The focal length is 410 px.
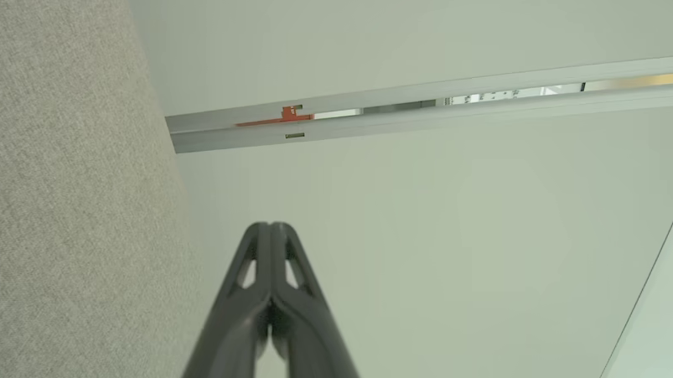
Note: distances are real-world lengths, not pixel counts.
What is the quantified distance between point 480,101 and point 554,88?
11.4 cm

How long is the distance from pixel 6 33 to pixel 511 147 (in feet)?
2.52

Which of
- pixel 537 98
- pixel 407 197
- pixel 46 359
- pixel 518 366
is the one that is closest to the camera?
pixel 46 359

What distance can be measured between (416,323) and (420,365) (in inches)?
6.09

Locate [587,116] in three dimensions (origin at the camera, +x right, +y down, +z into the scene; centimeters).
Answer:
(41.5, -12.1, 77.1)

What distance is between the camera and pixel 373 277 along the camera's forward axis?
0.92 m

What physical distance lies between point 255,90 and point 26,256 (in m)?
0.57

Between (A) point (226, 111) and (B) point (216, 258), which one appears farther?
(B) point (216, 258)

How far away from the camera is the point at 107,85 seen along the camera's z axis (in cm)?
27.6

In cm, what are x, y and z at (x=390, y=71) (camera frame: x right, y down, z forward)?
(8.4, -19.2, 71.0)

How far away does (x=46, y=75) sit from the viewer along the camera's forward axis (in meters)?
0.20

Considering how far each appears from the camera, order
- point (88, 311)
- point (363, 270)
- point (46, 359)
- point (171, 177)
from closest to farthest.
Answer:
point (46, 359)
point (88, 311)
point (171, 177)
point (363, 270)

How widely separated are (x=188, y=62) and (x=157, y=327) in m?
0.50

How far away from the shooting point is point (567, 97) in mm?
749

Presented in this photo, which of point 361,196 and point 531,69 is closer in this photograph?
point 531,69

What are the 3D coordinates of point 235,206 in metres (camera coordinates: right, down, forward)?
(-0.204, 0.035, 0.811)

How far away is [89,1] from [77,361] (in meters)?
0.24

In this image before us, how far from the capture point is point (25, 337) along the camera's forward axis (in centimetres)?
16.8

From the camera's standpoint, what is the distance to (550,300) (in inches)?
38.20

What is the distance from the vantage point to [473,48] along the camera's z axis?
2.303ft

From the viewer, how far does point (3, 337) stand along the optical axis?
0.15 meters

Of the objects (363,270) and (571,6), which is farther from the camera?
(363,270)

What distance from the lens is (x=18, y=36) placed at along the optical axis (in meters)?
0.19
